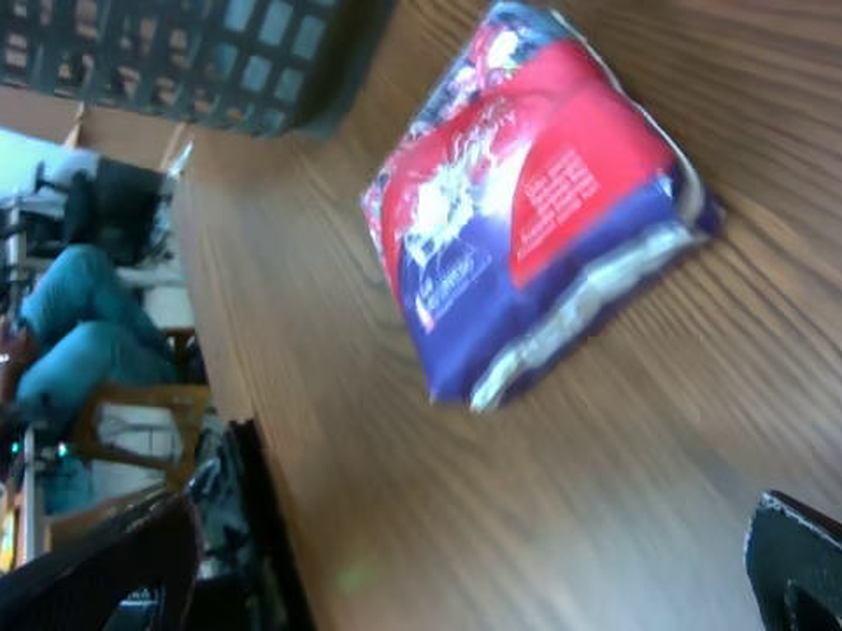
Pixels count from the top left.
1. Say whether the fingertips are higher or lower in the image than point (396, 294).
Lower
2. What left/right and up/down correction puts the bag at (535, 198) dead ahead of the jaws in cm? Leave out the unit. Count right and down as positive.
2.2, -2.6
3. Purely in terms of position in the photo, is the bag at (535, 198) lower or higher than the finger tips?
Higher
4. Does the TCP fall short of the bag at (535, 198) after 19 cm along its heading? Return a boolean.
False
